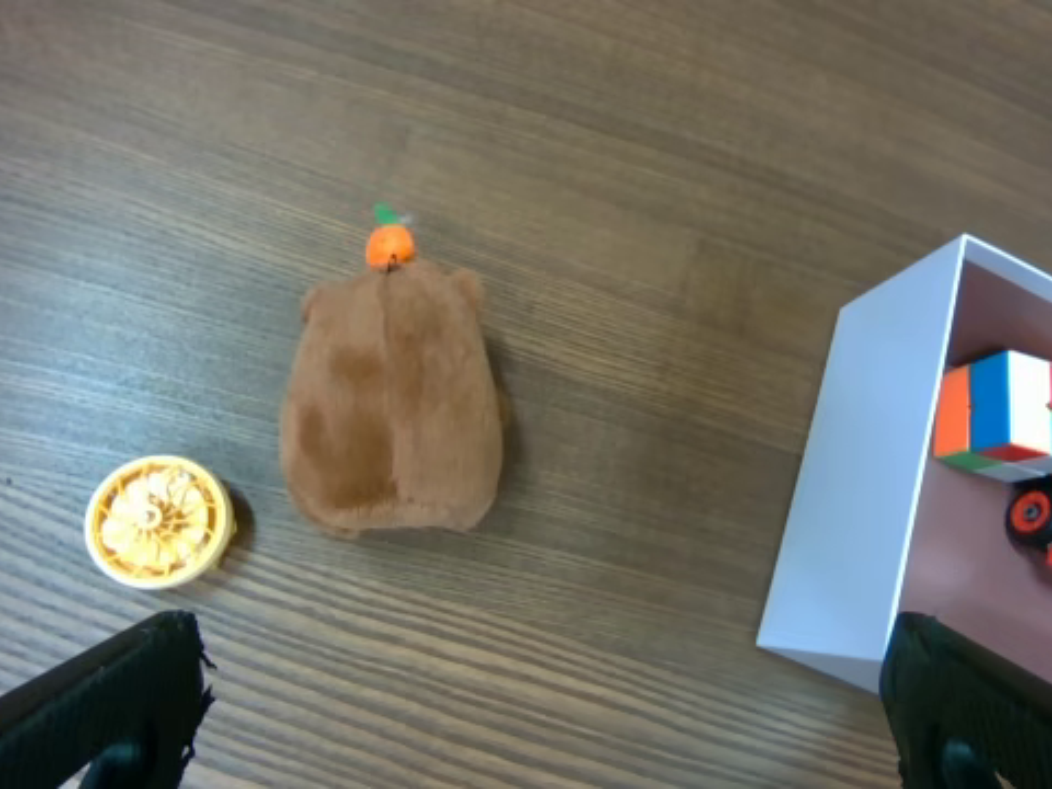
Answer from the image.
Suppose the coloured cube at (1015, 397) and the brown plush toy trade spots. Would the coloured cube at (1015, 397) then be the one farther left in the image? yes
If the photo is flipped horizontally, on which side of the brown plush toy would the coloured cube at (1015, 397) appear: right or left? left
